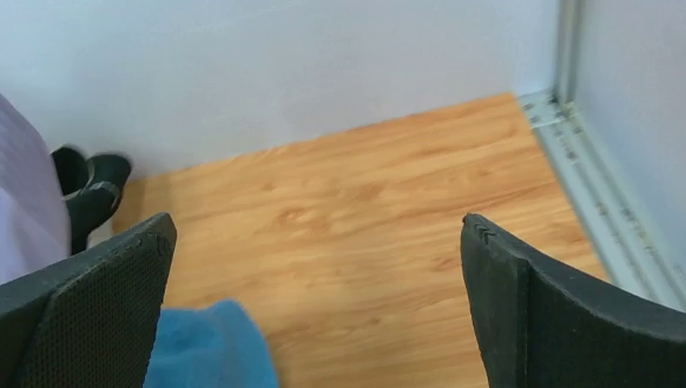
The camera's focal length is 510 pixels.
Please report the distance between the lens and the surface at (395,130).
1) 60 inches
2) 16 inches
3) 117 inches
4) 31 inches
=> 4
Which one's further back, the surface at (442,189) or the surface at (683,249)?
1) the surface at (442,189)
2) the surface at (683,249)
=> 1
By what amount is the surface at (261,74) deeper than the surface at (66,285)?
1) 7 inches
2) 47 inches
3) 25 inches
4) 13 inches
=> 3
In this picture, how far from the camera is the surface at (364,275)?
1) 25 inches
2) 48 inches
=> 1
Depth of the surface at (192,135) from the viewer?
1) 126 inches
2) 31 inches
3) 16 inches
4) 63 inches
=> 2
